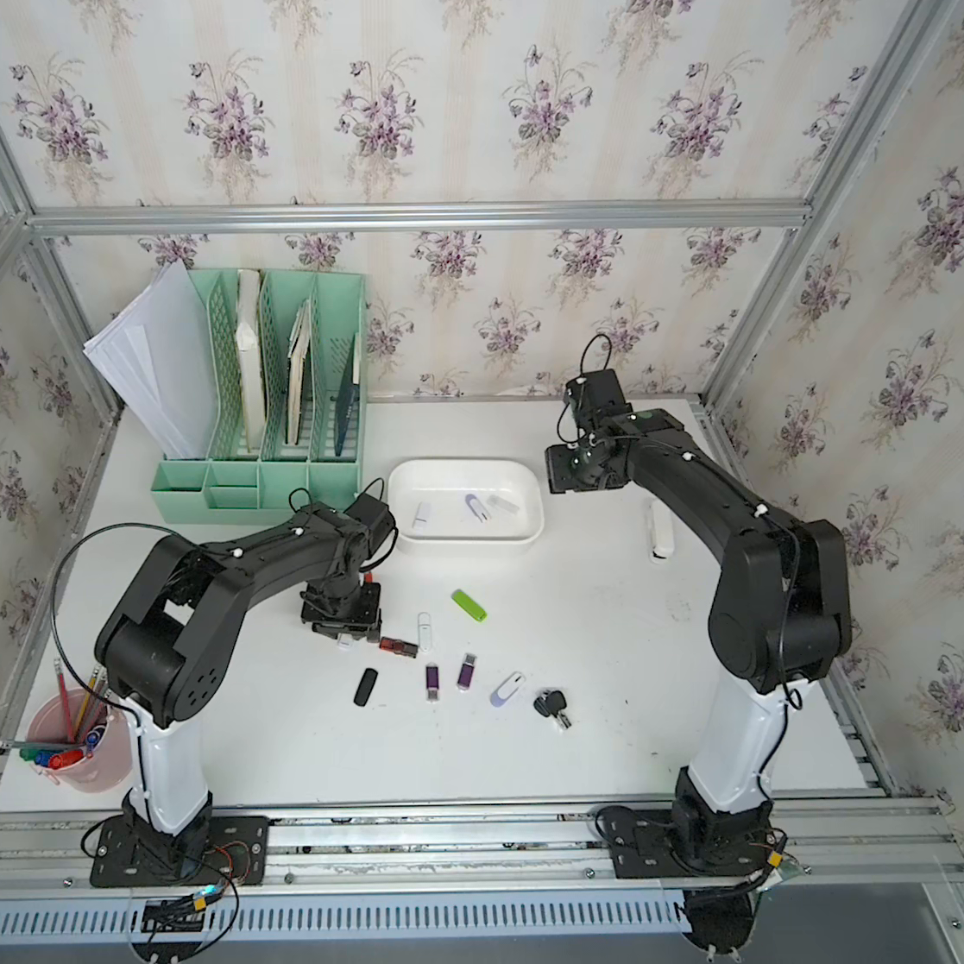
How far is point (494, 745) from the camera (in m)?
0.835
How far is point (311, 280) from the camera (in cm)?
105.2
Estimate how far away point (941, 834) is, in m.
0.770
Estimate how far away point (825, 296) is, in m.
0.977
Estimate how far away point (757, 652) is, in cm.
51.3
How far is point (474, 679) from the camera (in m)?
0.882
